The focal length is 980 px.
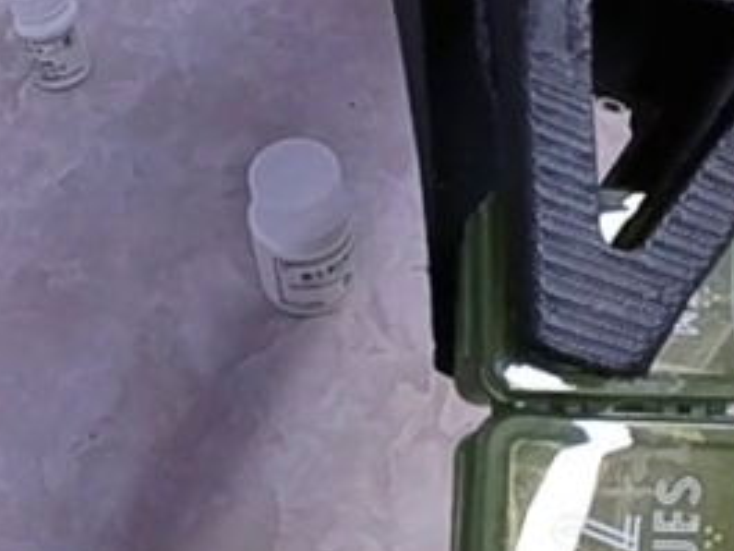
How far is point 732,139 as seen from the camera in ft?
0.38

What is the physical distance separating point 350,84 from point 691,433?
303mm

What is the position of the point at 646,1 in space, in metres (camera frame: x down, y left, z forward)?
(-0.040, -0.041, 0.136)

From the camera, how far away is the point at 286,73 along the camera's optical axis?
405 mm

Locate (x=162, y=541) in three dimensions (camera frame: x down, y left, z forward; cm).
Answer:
(8.3, 6.4, 29.4)

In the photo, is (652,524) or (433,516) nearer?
(652,524)

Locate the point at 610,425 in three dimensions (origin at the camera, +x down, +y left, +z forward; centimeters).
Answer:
(1.8, -3.0, 11.7)

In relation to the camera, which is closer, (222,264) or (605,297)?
(605,297)

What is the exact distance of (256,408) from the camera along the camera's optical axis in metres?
0.32

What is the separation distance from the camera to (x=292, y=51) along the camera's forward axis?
413mm

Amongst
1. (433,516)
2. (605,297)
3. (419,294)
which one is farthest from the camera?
(419,294)

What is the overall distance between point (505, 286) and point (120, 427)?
0.745 feet

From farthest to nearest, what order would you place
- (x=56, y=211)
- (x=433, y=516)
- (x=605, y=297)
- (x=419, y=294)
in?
1. (x=56, y=211)
2. (x=419, y=294)
3. (x=433, y=516)
4. (x=605, y=297)

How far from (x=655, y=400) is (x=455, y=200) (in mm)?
40

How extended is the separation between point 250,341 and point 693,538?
0.23 m

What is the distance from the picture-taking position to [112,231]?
36.2cm

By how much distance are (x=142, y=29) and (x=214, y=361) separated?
0.580ft

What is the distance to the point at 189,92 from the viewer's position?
0.40 meters

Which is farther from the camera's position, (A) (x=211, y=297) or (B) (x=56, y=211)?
(B) (x=56, y=211)

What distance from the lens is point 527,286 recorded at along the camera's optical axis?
11.4cm

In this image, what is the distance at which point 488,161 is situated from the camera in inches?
5.23

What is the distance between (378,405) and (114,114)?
0.17m

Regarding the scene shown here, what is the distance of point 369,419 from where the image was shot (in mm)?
316
